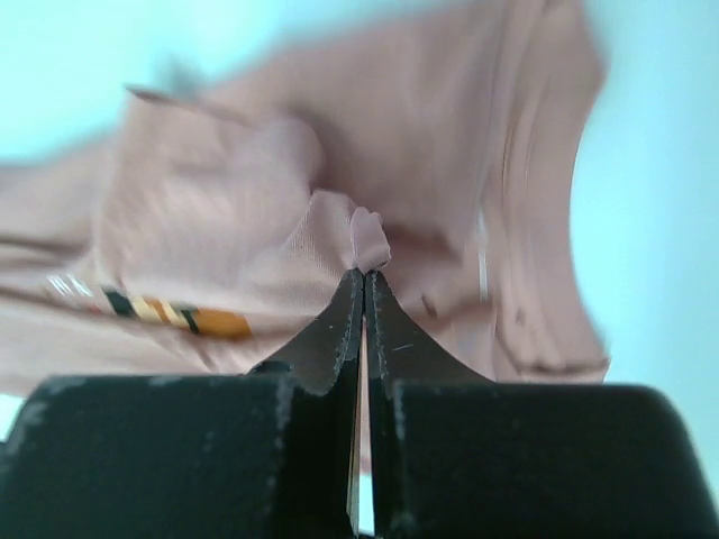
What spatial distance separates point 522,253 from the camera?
20.0 cm

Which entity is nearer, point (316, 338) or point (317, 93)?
point (316, 338)

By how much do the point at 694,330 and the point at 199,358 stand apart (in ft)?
0.88

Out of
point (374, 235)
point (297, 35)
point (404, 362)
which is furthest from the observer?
point (297, 35)

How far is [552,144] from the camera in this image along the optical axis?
17.9 centimetres

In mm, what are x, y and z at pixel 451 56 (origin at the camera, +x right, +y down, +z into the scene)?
(35, -87, 177)

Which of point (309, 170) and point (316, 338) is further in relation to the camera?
point (309, 170)

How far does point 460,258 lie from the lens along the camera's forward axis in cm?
20.9

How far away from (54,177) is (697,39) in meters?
0.33

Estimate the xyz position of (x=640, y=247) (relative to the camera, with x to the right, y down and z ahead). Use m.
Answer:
(0.118, -0.010, 0.185)

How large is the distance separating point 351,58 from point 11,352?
35.3 cm

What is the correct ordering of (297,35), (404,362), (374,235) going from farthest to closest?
(297,35) > (374,235) > (404,362)

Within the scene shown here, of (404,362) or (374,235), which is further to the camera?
(374,235)

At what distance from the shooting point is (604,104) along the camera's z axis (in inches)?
6.61

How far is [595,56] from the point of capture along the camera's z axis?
0.16 metres

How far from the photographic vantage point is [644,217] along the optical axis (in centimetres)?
18.0

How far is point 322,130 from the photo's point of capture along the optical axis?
0.678 ft

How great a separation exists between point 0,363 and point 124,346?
13.8 centimetres

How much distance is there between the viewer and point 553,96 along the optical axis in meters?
0.17

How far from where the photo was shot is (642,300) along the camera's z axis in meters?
0.19

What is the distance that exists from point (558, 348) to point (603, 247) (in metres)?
0.05

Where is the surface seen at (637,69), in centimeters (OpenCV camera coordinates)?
(10.1, -7.5, 16.0)

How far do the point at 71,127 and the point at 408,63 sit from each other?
0.20 m
